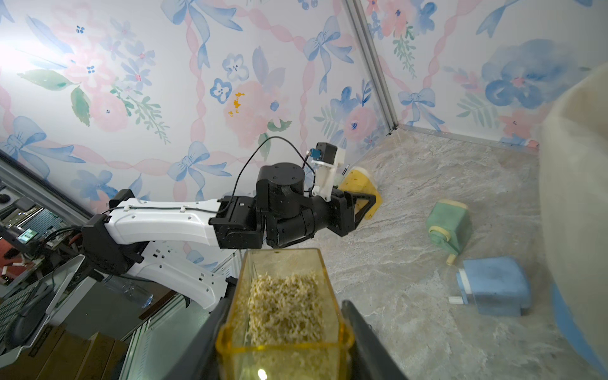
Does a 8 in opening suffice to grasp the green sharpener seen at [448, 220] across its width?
yep
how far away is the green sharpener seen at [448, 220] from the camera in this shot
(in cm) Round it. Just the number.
40
